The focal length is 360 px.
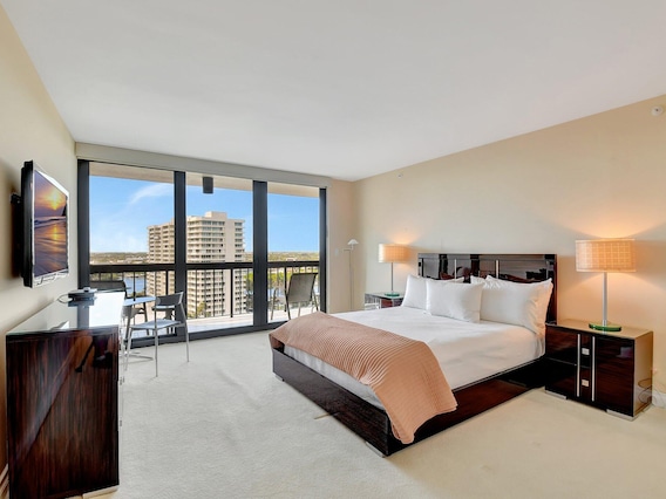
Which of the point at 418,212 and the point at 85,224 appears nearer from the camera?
the point at 85,224

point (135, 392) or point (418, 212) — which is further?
point (418, 212)

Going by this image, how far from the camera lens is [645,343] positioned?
2.87 metres

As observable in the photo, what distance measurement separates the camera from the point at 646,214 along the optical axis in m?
3.02

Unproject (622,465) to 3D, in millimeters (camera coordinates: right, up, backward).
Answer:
(1678, -1259, -2156)

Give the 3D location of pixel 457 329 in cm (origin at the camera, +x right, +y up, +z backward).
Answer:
(105, -68, -308)

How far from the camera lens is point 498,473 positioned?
2047 millimetres

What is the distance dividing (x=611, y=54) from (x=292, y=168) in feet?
12.3

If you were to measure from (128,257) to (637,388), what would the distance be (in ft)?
17.2

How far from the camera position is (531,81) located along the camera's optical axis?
2646 millimetres

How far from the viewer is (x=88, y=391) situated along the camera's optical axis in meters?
1.82

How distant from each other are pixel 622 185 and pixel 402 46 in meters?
2.37

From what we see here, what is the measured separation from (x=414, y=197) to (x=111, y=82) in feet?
12.5

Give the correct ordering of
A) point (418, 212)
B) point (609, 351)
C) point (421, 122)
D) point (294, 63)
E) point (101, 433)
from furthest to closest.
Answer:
point (418, 212)
point (421, 122)
point (609, 351)
point (294, 63)
point (101, 433)

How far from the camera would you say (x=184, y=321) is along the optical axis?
3994mm

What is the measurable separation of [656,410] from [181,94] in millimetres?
4442

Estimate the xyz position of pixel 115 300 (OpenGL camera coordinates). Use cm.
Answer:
(-174, -41, -279)

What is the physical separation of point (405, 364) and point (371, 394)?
29 centimetres

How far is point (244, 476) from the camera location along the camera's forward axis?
198 centimetres

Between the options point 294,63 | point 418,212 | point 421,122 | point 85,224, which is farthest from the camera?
point 418,212

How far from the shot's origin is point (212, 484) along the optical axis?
1.90 m

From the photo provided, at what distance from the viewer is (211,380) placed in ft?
11.1

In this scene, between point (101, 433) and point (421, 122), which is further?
point (421, 122)
